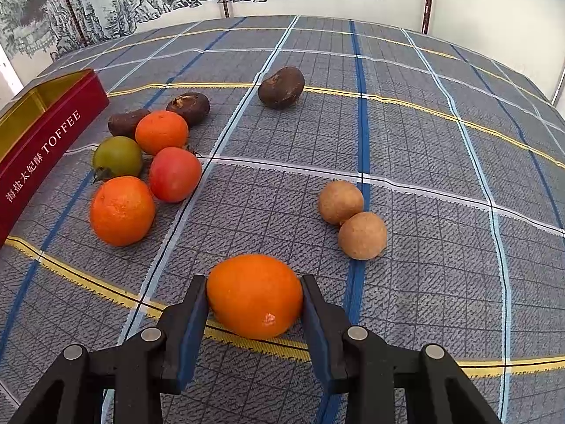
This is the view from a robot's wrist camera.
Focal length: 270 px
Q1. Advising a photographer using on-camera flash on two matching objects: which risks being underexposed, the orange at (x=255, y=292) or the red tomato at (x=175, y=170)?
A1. The red tomato.

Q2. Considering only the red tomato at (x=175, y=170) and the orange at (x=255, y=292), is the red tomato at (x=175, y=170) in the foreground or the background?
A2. The background.

